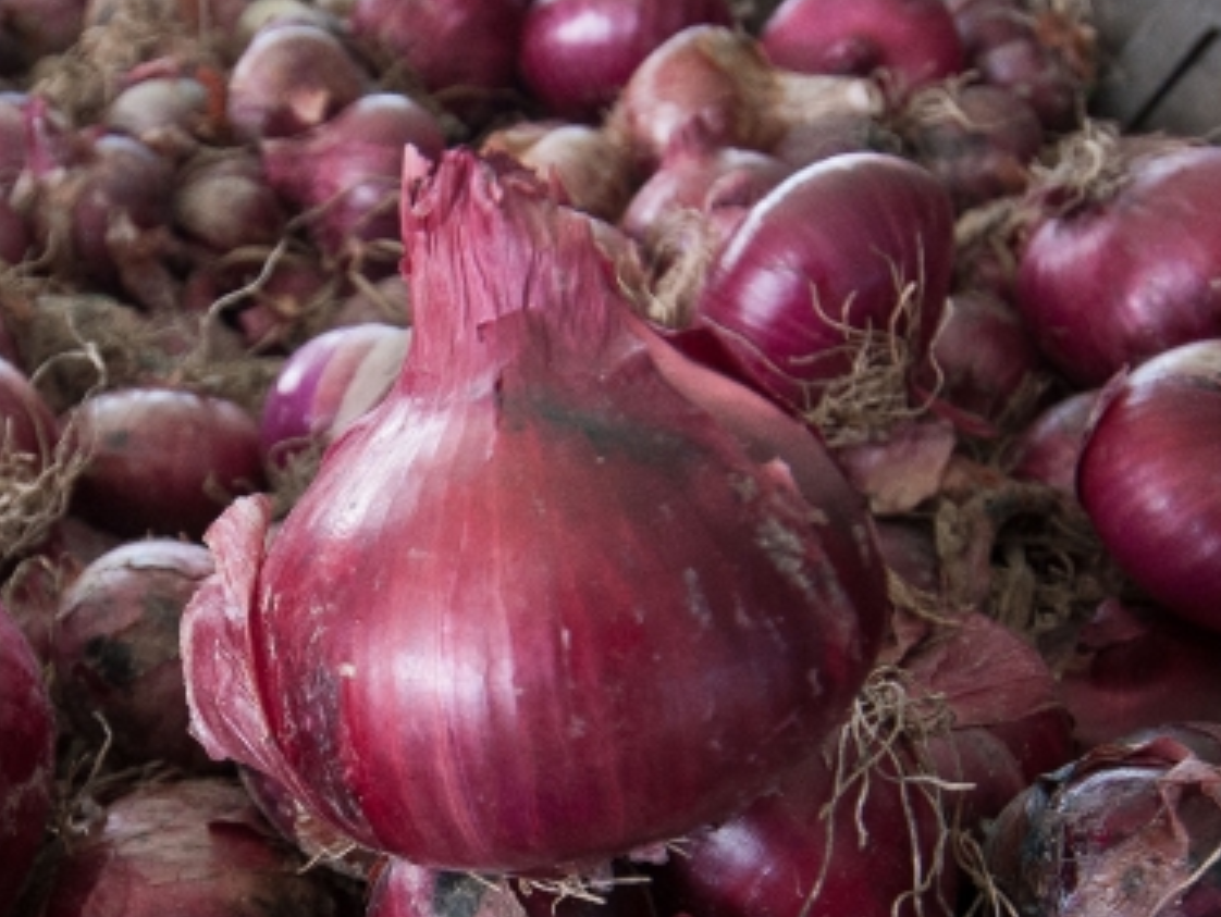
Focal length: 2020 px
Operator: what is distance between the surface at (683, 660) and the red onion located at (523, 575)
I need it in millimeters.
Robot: Approximately 26 mm.
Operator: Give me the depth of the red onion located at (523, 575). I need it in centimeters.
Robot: 28.8 cm or so.
